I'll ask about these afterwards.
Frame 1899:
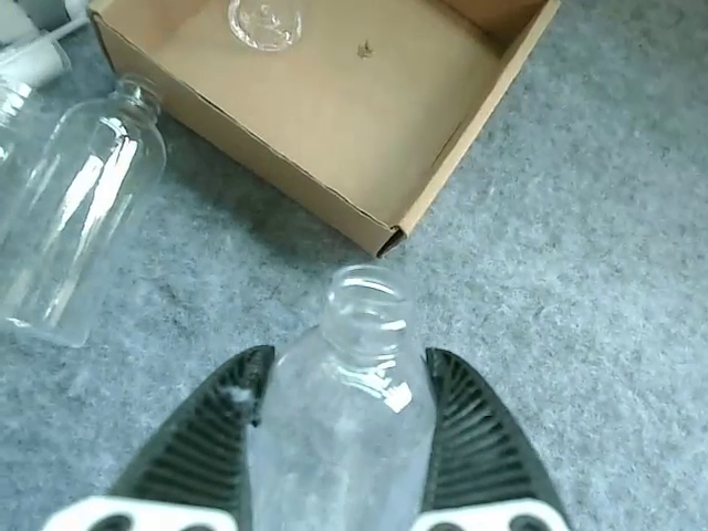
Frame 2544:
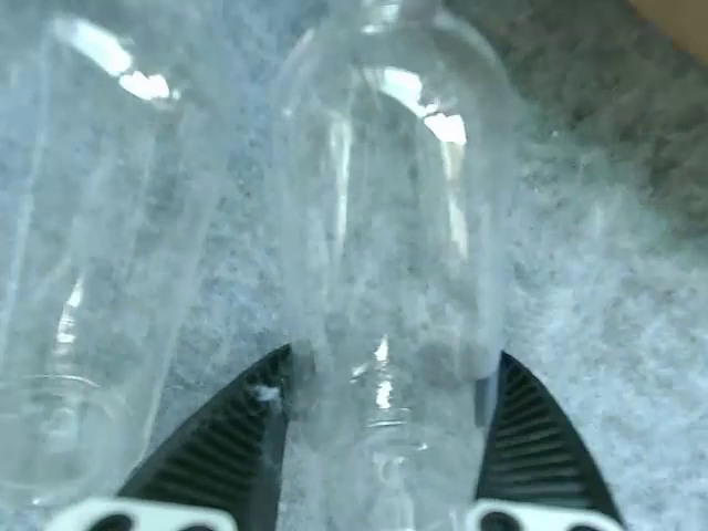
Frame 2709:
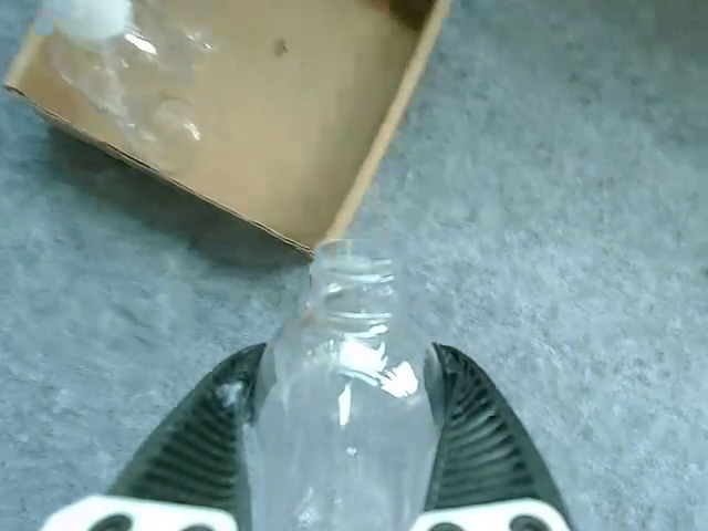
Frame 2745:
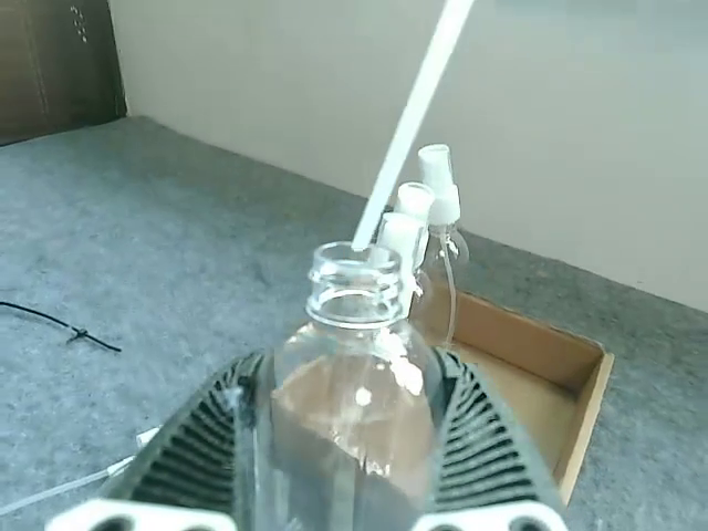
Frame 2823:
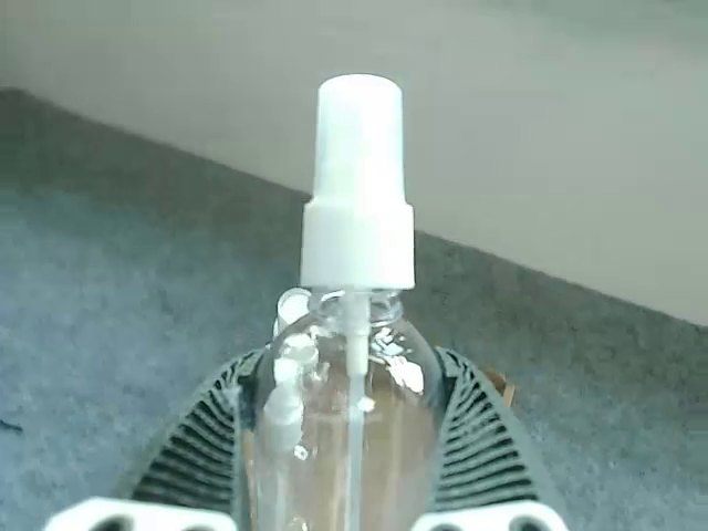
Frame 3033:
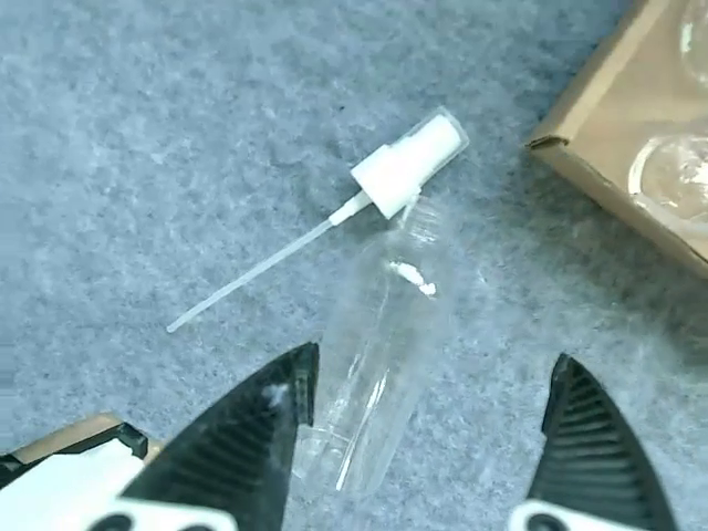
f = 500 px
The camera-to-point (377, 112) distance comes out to 0.19 m.
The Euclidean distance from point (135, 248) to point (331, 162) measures 0.09 m.
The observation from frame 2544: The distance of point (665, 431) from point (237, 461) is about 0.11 m.
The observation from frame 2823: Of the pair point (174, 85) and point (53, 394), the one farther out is point (174, 85).
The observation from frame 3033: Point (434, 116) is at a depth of 0.19 m.
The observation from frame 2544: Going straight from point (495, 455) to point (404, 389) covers 0.04 m.
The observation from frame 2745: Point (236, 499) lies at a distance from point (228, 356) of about 0.27 m.
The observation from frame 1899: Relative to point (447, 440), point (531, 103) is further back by 0.19 m.
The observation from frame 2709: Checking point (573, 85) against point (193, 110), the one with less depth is point (193, 110).
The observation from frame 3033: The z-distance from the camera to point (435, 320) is 0.20 m.
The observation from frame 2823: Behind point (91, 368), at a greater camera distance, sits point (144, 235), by 0.11 m.
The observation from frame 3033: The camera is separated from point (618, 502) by 0.08 m.
